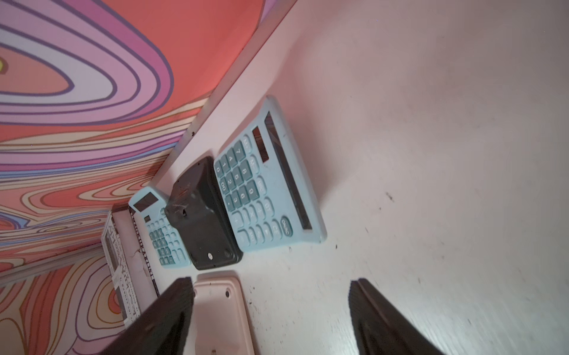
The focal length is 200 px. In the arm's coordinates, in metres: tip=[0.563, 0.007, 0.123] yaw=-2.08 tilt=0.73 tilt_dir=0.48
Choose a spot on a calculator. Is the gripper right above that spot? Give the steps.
Calculator: at (147, 201)
Where the gripper would land: (347, 228)
Gap right in the picture ≈ -0.344 m
Gap up in the picture ≈ -0.017 m (measured in the arm's xy plane; from this camera angle, the point appears above the landing spot)
Picture right, in the arm's axes = (cos(yaw), sin(yaw)) = (cos(-2.08), sin(-2.08)) = (-0.487, -0.873)
Picture up, in the arm's axes = (-sin(yaw), cos(yaw)) = (0.873, -0.487)
Move = gap right · picture right + gap up · picture up = -0.344 · (-0.487, -0.873) + (-0.017) · (0.873, -0.487) = (0.153, 0.309) m
Target = tip + move = (0.563, 0.007) + (0.153, 0.309) = (0.716, 0.316) m
Length of the move = √(0.153² + 0.309²) = 0.345 m
Lined up (within 0.02 m)? 0.345 ≥ 0.02, so no
